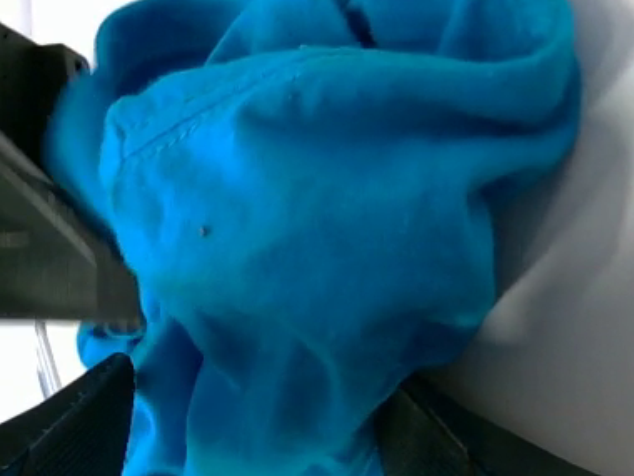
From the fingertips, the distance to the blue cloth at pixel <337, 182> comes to 6 centimetres.
